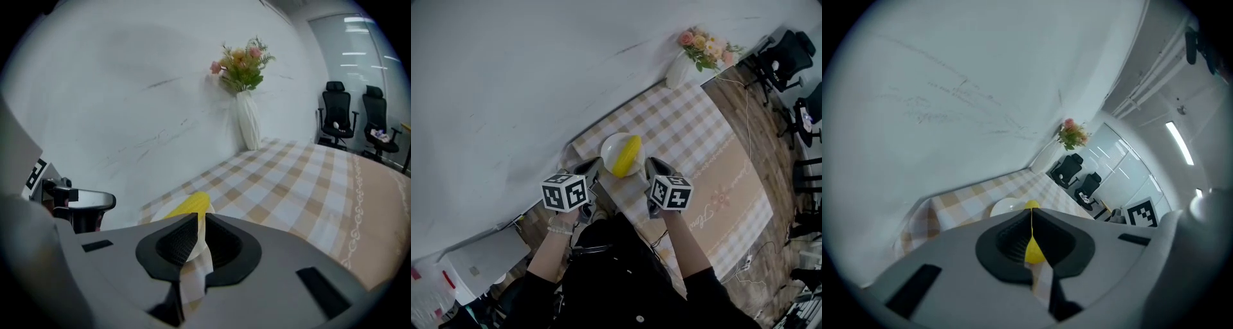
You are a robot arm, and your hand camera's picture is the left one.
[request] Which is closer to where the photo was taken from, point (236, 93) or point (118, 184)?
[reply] point (118, 184)
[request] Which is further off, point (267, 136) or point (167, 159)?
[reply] point (267, 136)
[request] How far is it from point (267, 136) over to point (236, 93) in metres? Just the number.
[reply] 0.287
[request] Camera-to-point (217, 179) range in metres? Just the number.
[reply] 0.280
